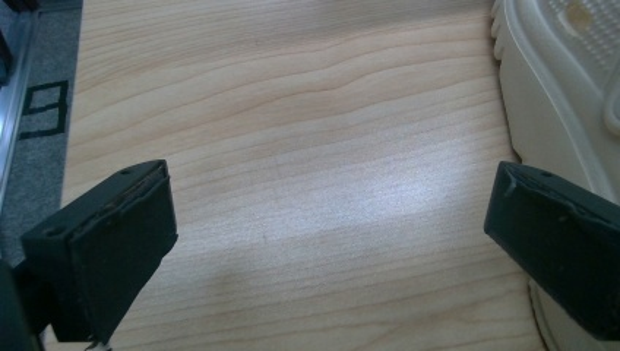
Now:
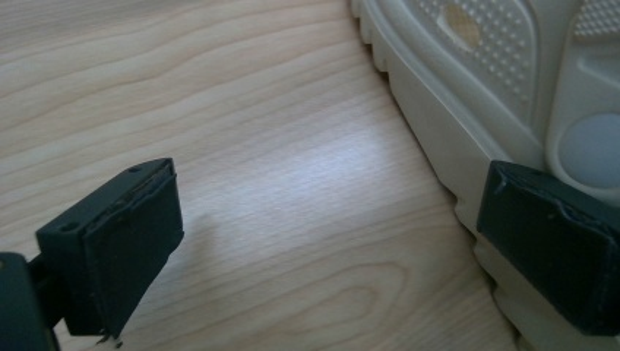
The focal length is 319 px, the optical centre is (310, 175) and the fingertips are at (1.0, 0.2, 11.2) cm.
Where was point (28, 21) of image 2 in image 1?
[236, 36]
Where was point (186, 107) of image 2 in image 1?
[360, 116]
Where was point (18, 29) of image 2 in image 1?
[229, 43]
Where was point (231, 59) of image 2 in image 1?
[397, 80]
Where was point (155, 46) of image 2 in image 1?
[333, 63]
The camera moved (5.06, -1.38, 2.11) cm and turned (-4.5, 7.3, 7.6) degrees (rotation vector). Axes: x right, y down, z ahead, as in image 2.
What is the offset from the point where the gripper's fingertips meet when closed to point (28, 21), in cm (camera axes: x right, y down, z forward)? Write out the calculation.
Same point in image 1: (236, 36)
Lens distortion: small
Without the rotation = (236, 36) rotated by (4.5, -7.3, -7.6) degrees = (167, 13)
Shift in x = 167 - 28 = 139 px
Pixels from centre = 167 - 310 = -143 px
Depth = (focal length * move right - pixels from centre * move ahead) / shift = (319 * 5.06 - (-143) * 2.11) / 139 = (1614.14 - (-301.73)) / 139 = 1915.87 / 139 = 13.8 cm
Right of the camera = (x - centre x) * depth / focal length = (28 - 310) * 13.8 / 319 = -12.2 cm
Down from the camera = (y - centre y) * depth / focal length = (21 - 175) * 13.8 / 319 = -6.7 cm
From the fingertips = (right, down, depth) - fingertips = (-12.2, -6.7, 13.8) - (1.0, 0.2, 11.2) = (-13.2, -6.9, 2.6) cm
Between the fingers? no
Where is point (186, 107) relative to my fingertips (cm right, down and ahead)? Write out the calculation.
Same point in image 1: (360, 116)
Lens distortion: small
Without the rotation = (360, 116) rotated by (4.5, -7.3, -7.6) degrees = (310, 87)
Shift in x = 310 - 186 = 124 px
Pixels from centre = 310 - 310 = 0 px
Depth = (focal length * move right - pixels from centre * move ahead) / shift = (319 * 5.06 - 0 * 2.11) / 124 = (1614.14 - 0) / 124 = 1614.14 / 124 = 13.0 cm
Right of the camera = (x - centre x) * depth / focal length = (186 - 310) * 13.0 / 319 = -5.1 cm
Down from the camera = (y - centre y) * depth / focal length = (107 - 175) * 13.0 / 319 = -2.8 cm
From the fingertips = (right, down, depth) - fingertips = (-5.1, -2.8, 13.0) - (1.0, 0.2, 11.2) = (-6.1, -3.0, 1.8) cm
Between the fingers? no
